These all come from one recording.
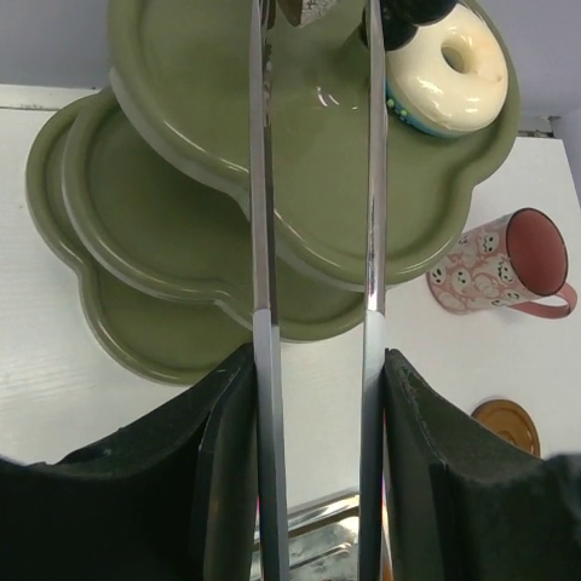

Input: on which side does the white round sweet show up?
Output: right
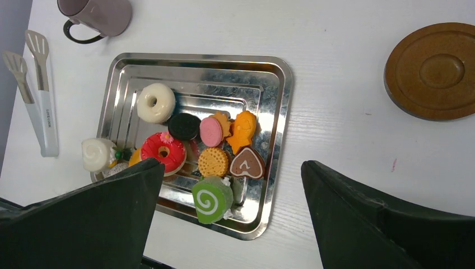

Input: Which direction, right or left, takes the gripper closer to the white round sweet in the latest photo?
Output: left
